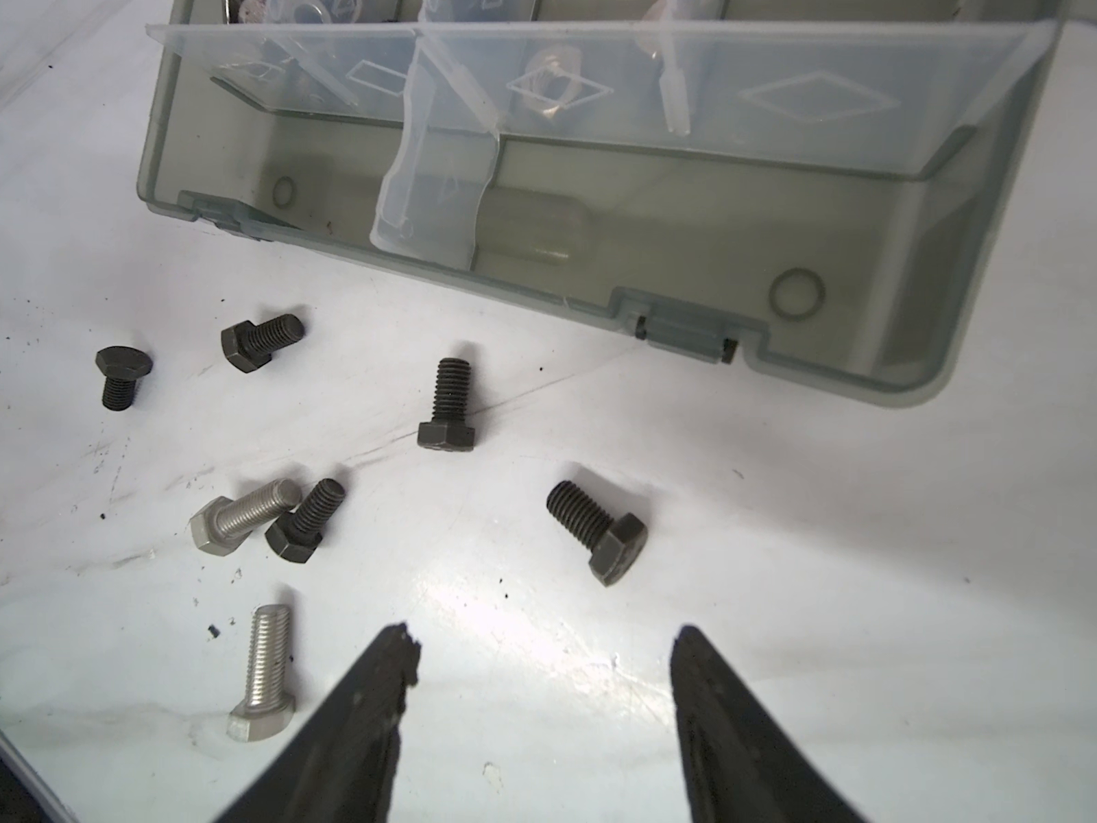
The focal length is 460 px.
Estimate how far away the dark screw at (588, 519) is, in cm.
14.8
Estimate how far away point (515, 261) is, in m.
0.185
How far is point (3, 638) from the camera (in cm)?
33.2
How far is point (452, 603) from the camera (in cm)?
19.2
